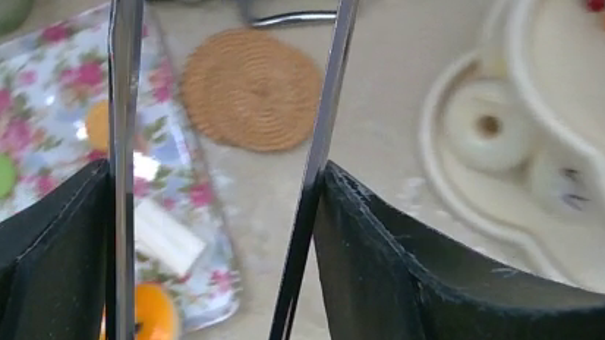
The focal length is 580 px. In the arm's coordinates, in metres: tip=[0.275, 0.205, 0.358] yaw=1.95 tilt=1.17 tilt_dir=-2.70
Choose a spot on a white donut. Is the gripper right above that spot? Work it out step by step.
White donut: at (490, 131)
Where the gripper would land: (287, 240)
Gap right in the image ≈ 0.159 m
Gap up in the image ≈ 0.077 m
Image right, in the arm's axes = (cos(yaw), sin(yaw)) = (cos(1.95), sin(1.95)) = (-0.370, 0.929)
Image up, in the arm's axes = (-sin(yaw), cos(yaw)) = (-0.929, -0.370)
Move = gap right × image right + gap up × image up = 0.159 × (-0.370, 0.929) + 0.077 × (-0.929, -0.370) = (-0.130, 0.119) m
New position = tip + move = (0.275, 0.205) + (-0.130, 0.119) = (0.145, 0.324) m
Length of the move = √((-0.130)² + 0.119²) = 0.176 m
Lined up (within 0.02 m)? 0.176 ≥ 0.02, so no
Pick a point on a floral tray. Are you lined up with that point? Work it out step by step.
Floral tray: at (18, 100)
Where the gripper would land: (287, 240)
Gap right in the image ≈ -0.245 m
Gap up in the image ≈ 0.129 m
Image right, in the arm's axes = (cos(yaw), sin(yaw)) = (cos(1.95), sin(1.95)) = (-0.370, 0.929)
Image up, in the arm's axes = (-sin(yaw), cos(yaw)) = (-0.929, -0.370)
Move = gap right × image right + gap up × image up = -0.245 × (-0.370, 0.929) + 0.129 × (-0.929, -0.370) = (-0.029, -0.275) m
New position = tip + move = (0.275, 0.205) + (-0.029, -0.275) = (0.246, -0.070) m
Length of the move = √((-0.029)² + (-0.275)²) = 0.277 m
Lined up (within 0.02 m)? 0.277 ≥ 0.02, so no
